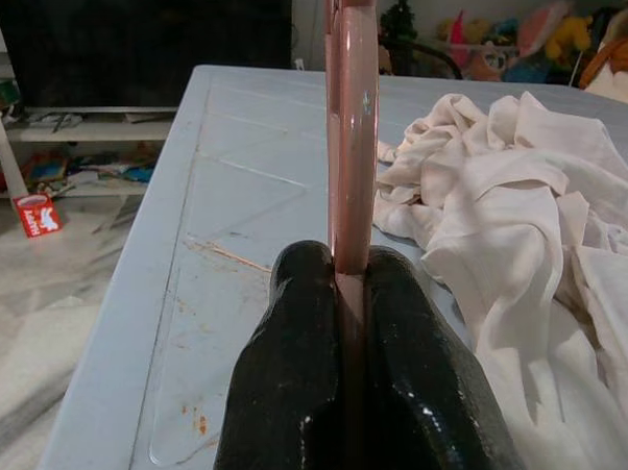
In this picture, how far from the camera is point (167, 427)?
Approx. 15.7 centimeters.

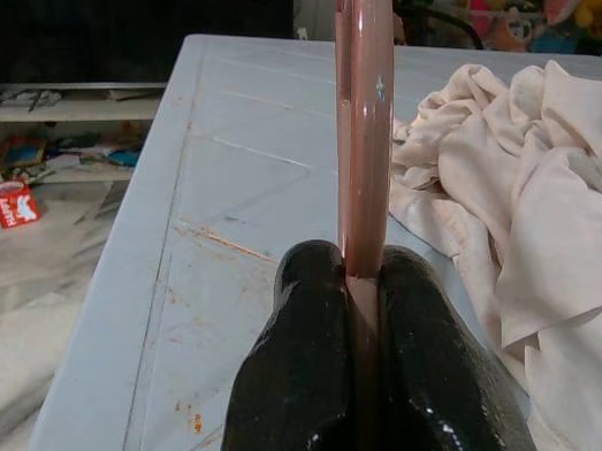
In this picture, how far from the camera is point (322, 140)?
Approx. 39.4 centimeters.

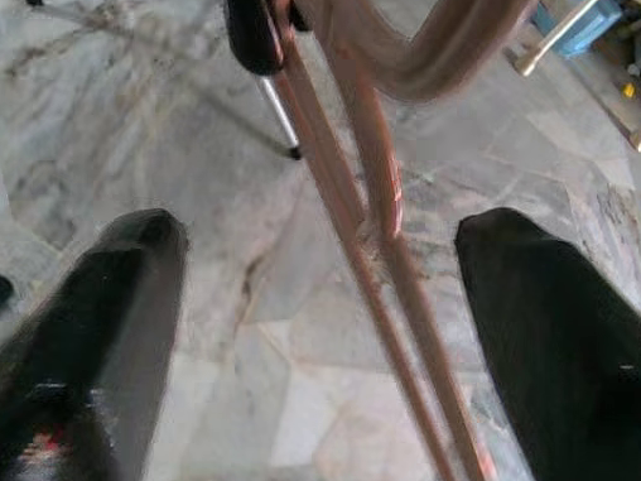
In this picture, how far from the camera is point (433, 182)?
Approx. 124.3 centimeters.

